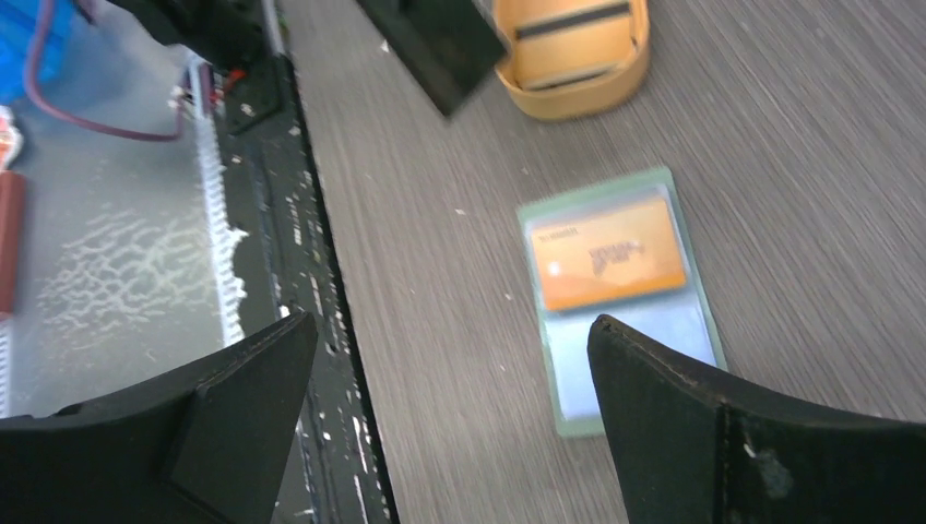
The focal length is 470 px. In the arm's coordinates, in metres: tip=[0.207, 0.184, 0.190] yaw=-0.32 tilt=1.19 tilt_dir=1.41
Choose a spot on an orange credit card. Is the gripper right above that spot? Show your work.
Orange credit card: pixel (608, 257)
Spot straight below the gripper: (550, 366)
Offset right in the picture ~ 0.043 m
Offset up in the picture ~ 0.065 m
Picture right, in the arm's axes = (cos(yaw), sin(yaw)) = (cos(-0.32), sin(-0.32)) = (0.949, -0.315)
Picture up, in the arm's axes = (-sin(yaw), cos(yaw)) = (0.315, 0.949)
Move = offset right * picture right + offset up * picture up = 0.043 * (0.949, -0.315) + 0.065 * (0.315, 0.949) = (0.061, 0.048) m
New position = tip + move = (0.207, 0.184) + (0.061, 0.048) = (0.268, 0.232) m
Distance to move = sqrt(0.061**2 + 0.048**2) = 0.078 m
Lined up (within 0.02 m)? 0.078 >= 0.02, so no
